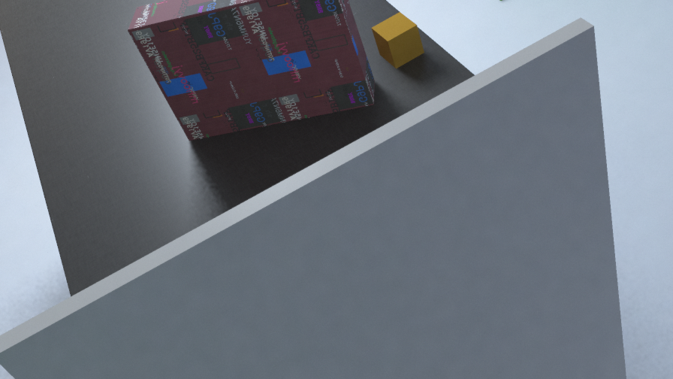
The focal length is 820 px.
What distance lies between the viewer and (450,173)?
80.4 cm

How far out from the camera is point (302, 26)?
1030 millimetres

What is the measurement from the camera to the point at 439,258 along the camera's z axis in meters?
0.868

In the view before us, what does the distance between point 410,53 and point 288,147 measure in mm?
221

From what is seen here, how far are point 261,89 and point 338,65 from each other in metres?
0.113

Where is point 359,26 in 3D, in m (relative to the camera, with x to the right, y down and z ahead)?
(0.035, -0.248, 1.258)

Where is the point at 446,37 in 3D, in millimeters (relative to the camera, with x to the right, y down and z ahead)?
(332, -458, 2486)

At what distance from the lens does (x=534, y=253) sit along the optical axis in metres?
0.932

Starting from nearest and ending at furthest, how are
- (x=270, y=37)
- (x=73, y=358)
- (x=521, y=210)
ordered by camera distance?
(x=73, y=358)
(x=521, y=210)
(x=270, y=37)

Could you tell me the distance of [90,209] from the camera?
1135mm

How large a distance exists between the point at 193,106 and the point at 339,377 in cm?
43.8

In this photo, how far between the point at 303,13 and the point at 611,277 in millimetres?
502

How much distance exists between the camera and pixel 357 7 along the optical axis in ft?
4.257

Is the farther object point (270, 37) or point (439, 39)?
point (439, 39)

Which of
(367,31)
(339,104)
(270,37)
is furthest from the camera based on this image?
(367,31)

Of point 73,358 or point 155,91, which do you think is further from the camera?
point 155,91

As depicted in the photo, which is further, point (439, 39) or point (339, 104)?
point (439, 39)

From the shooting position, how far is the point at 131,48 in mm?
1415

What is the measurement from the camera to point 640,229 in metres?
1.789

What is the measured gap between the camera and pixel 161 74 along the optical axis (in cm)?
109.6

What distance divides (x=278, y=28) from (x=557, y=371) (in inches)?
22.79

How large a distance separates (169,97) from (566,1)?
1.651 metres

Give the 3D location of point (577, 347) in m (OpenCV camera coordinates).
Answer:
(0.318, 0.207, 1.085)
